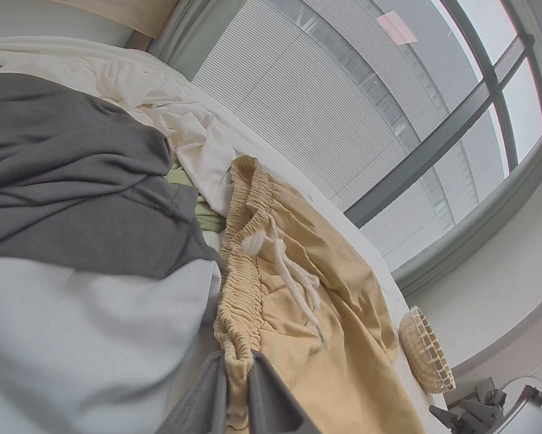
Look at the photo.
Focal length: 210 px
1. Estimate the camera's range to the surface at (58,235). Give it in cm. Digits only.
6.1
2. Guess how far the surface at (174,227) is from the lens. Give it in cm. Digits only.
13.1
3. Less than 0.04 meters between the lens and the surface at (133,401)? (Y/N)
N.
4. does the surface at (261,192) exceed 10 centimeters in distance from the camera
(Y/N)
Y.
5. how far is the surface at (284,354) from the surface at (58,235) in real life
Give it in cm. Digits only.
13.3
